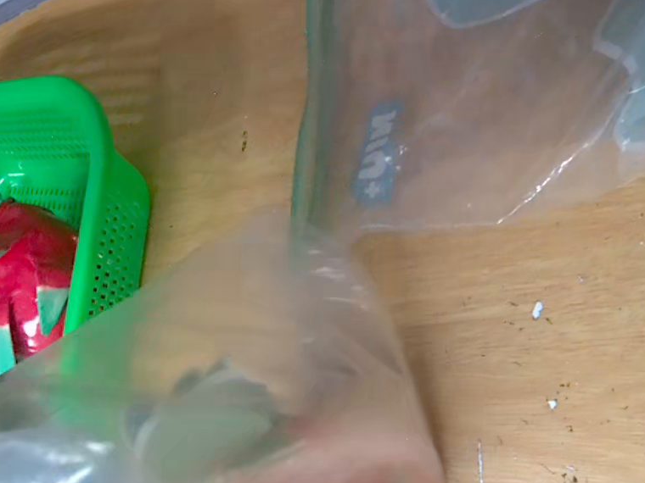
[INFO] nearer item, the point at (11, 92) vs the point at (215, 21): The point at (11, 92).
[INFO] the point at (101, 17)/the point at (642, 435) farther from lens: The point at (101, 17).
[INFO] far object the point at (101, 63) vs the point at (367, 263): The point at (101, 63).
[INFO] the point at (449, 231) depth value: 35.2 cm.
